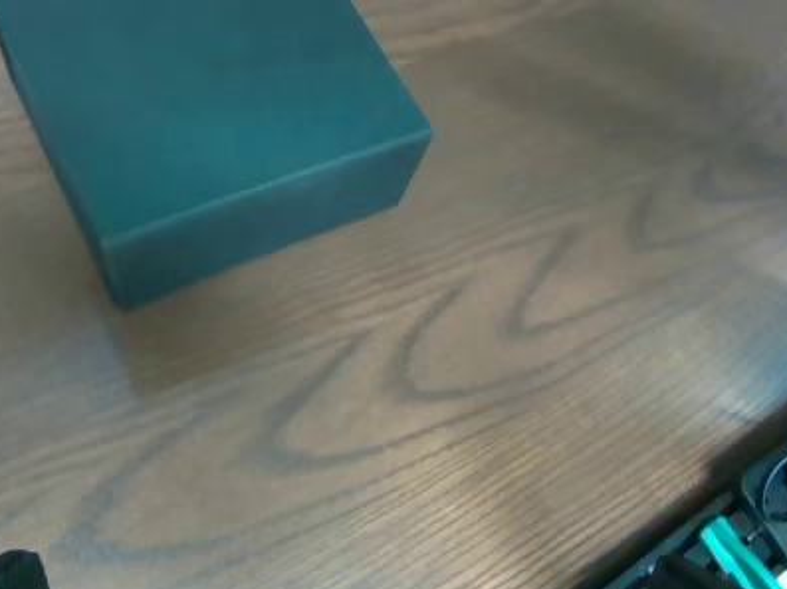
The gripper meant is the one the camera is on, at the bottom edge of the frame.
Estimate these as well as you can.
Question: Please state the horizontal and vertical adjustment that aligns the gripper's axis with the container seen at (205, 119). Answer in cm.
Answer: 7 cm to the left, 4 cm up

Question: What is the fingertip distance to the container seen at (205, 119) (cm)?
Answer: 31 cm

